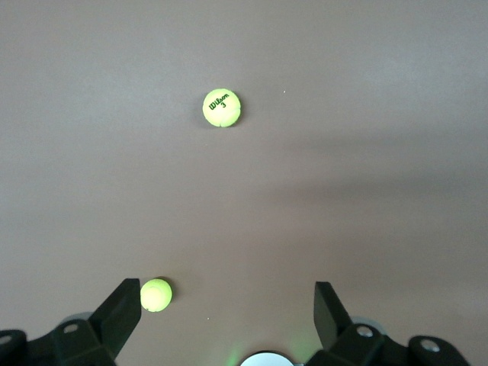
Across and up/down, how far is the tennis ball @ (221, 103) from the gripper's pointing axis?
Left: 3.4 centimeters and up: 17.5 centimeters.
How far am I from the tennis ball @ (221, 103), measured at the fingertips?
About 40.9 centimeters.
